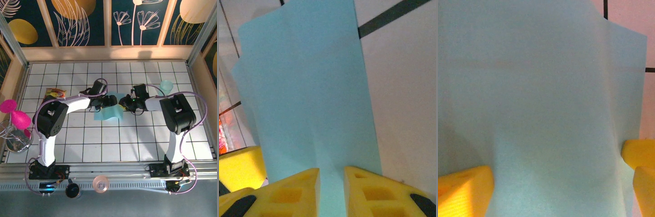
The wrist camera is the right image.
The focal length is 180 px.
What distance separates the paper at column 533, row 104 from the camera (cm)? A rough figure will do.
10
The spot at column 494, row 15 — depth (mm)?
93
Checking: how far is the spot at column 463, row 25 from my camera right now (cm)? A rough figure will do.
9
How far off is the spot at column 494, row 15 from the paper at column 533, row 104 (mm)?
50
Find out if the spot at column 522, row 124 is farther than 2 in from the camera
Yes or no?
yes
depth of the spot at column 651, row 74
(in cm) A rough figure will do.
15
